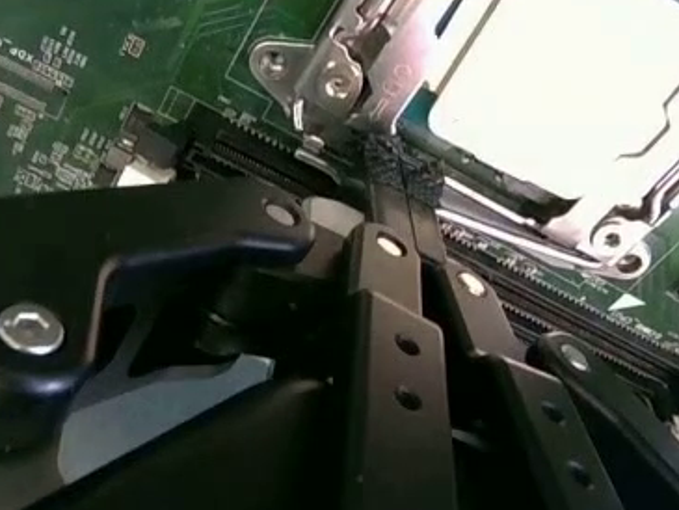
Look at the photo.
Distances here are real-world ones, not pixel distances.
| the spot at pixel [598, 389]–the spot at pixel [426, 382] distance | 3.6 centimeters |
| the spot at pixel [15, 295]–the spot at pixel [172, 13] distance | 8.4 centimeters |
| the spot at pixel [657, 58]–the spot at pixel [177, 509] distance | 11.7 centimeters |
| depth excess of the spot at pixel [657, 58] over the spot at pixel [598, 389] | 2.6 centimeters |
| the spot at pixel [15, 295] camera depth | 7.4 centimeters |
